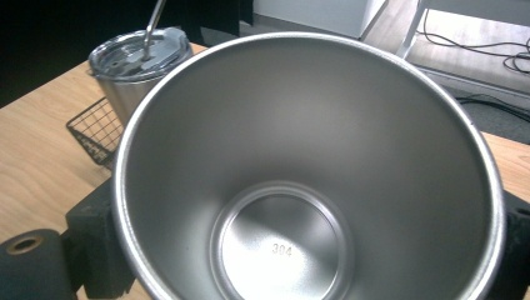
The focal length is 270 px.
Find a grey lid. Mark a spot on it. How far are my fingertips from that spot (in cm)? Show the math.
Where the fingertips would meet: at (286, 165), depth ≈ 11.2 cm
Grey lid: at (118, 64), depth ≈ 23.0 cm
Forward = object depth - fingertip depth = 23.0 - 11.2 = 11.8 cm
Right of the fingertips ≈ -13.3 cm
Down from the fingertips ≈ -7.9 cm
Distance = √(forward² + right² + down²) = √(11.8² + (-13.3)² + (-7.9)²) = 19.5 cm
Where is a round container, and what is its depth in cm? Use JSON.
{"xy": [308, 185], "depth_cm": 12.2}
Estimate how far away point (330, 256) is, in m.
0.109
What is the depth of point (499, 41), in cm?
173.2
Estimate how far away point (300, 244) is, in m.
0.112
